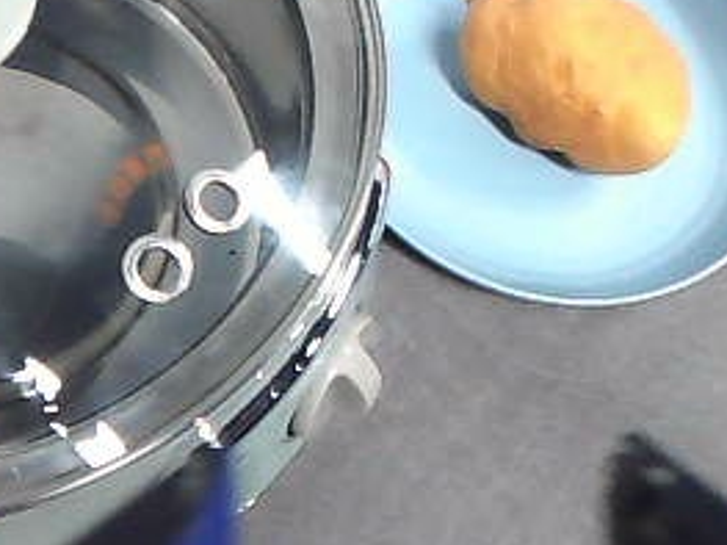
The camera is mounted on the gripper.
What's the camera's distance to the potato near (x=573, y=67) in m? Answer in JSON. Answer: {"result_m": 0.442}
If I drew a straight line from the potato near (x=573, y=67) to point (x=12, y=485), how long would it be in m? Answer in JSON. Answer: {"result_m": 0.250}
Which one is farther, camera-wise: point (x=659, y=217) or point (x=294, y=175)? Answer in JSON. Answer: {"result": "point (x=659, y=217)"}
depth of point (x=344, y=6)
(Unit: m) Answer in JSON. Answer: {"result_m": 0.352}
Depth of point (x=9, y=153) from the viewer in m? Answer in JSON. Answer: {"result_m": 0.375}
What margin of depth does point (x=689, y=139) have over point (x=70, y=355) in m? Answer in JSON. Answer: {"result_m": 0.142}
How far is point (x=70, y=355) to point (x=344, y=6) in m? Answer in JSON. Answer: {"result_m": 0.125}
0.2 m — is point (x=12, y=485) closer than that to the camera? Answer in JSON. Answer: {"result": false}
